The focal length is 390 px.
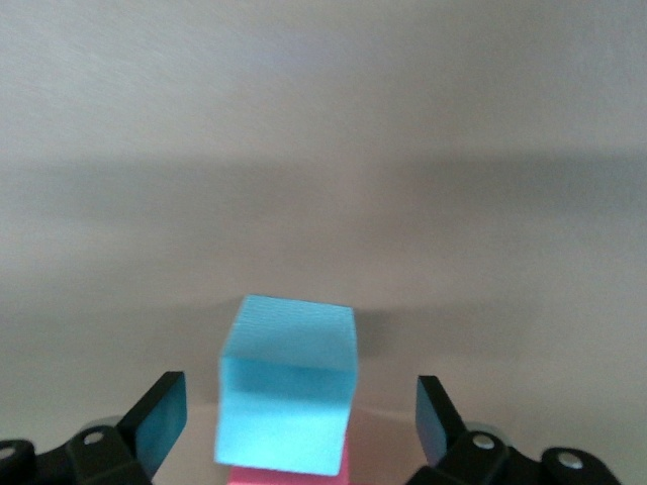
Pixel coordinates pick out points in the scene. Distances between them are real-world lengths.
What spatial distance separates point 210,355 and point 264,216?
9.2cm

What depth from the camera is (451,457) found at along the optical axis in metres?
0.098

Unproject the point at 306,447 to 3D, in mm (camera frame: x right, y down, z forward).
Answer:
(-9, 89, 173)

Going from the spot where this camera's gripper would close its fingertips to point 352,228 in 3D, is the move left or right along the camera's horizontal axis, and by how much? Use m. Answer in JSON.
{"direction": "right", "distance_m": 0.024}

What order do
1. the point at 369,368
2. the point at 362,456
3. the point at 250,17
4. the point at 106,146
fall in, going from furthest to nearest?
the point at 362,456 → the point at 369,368 → the point at 106,146 → the point at 250,17

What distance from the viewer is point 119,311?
0.223 metres

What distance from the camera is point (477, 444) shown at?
10.4cm

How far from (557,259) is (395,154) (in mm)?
104

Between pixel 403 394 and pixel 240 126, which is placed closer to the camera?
pixel 240 126

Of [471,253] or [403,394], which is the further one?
[403,394]

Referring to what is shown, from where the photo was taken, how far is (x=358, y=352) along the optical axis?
228 millimetres

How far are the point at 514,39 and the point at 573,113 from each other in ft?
0.148

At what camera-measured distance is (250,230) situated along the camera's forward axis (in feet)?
0.672

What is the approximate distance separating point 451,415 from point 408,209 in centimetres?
10.6

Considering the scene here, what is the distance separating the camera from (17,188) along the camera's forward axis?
0.200 metres

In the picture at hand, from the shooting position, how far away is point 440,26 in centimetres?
17.1

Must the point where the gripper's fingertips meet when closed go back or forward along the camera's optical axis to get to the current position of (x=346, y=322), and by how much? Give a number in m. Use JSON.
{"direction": "forward", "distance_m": 0.038}

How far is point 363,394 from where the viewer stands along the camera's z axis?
238 mm

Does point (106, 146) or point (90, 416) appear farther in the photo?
point (90, 416)

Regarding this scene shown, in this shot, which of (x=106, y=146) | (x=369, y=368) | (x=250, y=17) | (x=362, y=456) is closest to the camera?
(x=250, y=17)

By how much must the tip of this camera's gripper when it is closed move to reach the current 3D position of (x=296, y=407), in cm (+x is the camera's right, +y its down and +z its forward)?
(-0.2, 0.6, 0.2)

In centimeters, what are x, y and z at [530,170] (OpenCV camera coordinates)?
(10.0, -3.8, 19.1)

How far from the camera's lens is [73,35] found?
176 millimetres

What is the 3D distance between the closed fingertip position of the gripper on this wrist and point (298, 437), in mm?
23

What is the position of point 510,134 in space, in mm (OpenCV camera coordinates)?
(88, -53, 186)

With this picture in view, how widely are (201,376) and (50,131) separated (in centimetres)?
15.5

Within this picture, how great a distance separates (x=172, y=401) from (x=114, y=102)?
140mm
